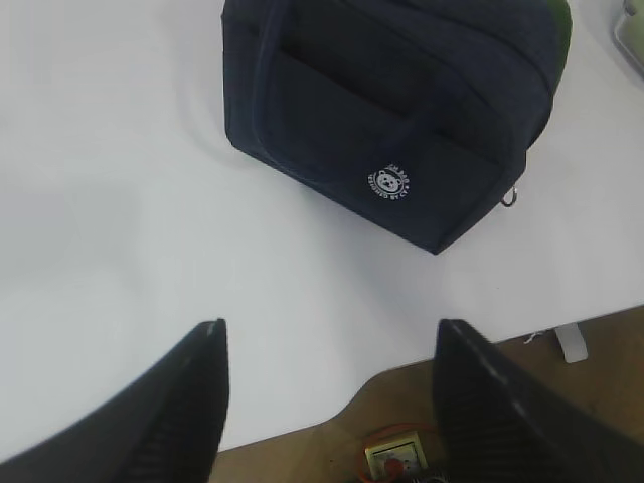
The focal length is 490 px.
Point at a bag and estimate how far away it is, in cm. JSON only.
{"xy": [391, 112], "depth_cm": 34.0}
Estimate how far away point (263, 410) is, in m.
0.378
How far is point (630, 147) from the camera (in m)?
0.478
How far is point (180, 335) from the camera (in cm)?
39.5
